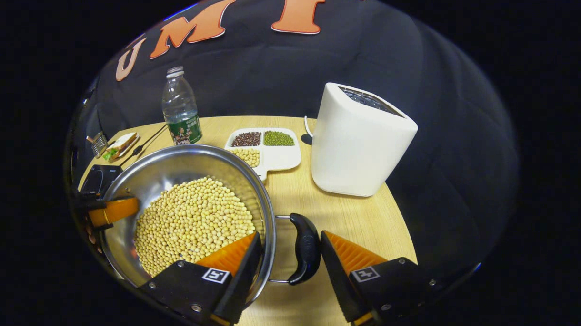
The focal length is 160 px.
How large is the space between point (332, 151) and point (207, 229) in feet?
0.605

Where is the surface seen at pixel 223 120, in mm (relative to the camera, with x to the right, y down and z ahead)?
(-199, -150, 428)

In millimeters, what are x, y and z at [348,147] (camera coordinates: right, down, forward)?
(68, -23, 175)

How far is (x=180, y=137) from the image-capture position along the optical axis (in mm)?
205

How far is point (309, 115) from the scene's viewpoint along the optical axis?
0.542 metres

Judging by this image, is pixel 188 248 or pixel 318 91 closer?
pixel 188 248

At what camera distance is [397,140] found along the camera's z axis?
15.6 cm

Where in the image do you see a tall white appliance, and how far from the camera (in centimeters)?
[359, 142], 16.8 centimeters

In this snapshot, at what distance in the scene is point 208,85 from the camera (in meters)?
0.433

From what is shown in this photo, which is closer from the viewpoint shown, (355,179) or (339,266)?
(339,266)

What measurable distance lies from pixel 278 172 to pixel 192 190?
0.139 metres

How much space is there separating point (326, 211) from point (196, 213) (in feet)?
0.561

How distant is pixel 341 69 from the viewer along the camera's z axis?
41.3 cm

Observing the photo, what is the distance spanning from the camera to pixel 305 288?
11.1 cm

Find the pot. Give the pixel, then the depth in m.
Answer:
(174, 166), 0.190 m

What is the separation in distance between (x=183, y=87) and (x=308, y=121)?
35.6 centimetres

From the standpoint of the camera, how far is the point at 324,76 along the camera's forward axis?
1.432 ft

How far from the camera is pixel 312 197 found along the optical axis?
0.691ft
